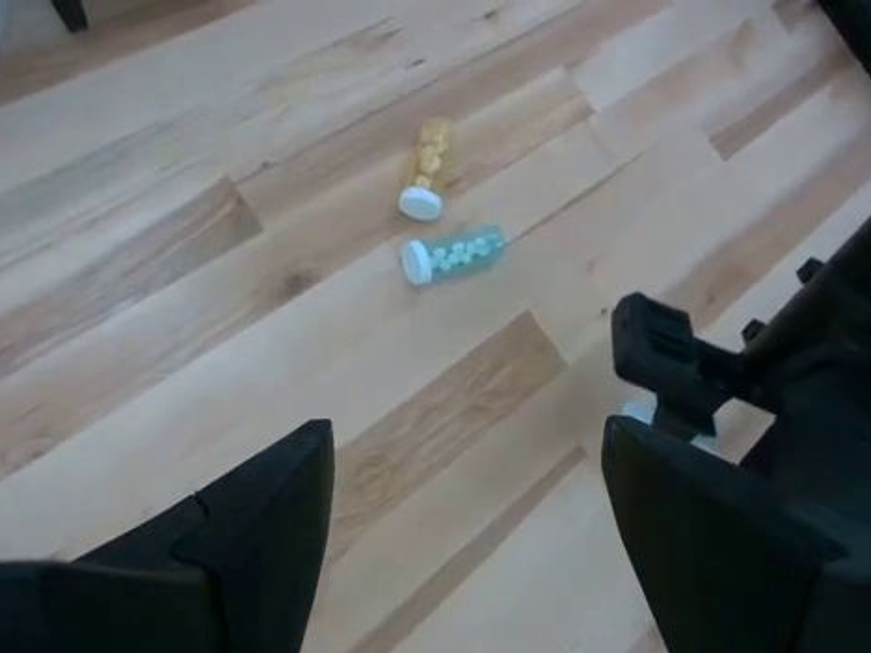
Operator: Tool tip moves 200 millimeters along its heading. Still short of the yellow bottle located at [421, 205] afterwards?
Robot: Yes
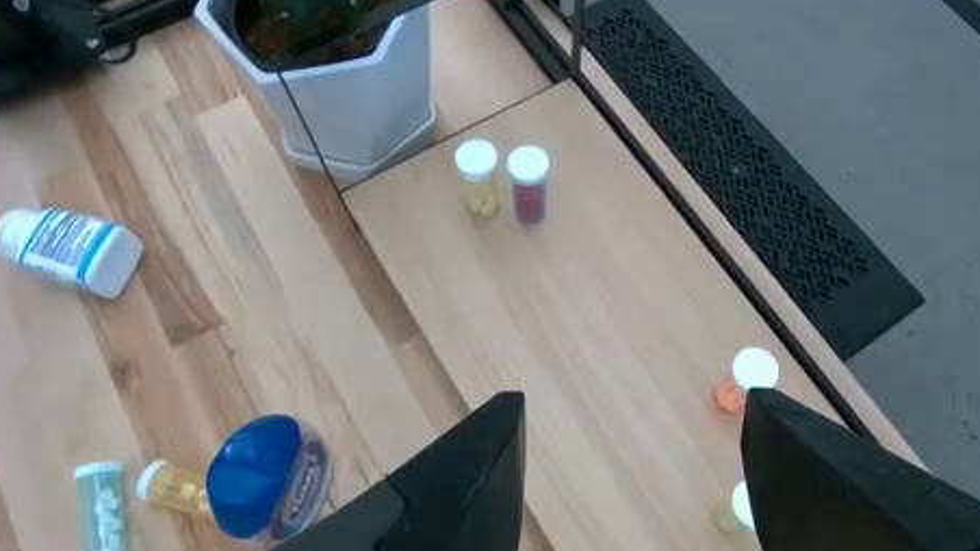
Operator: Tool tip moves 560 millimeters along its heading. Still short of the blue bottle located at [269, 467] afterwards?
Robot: No
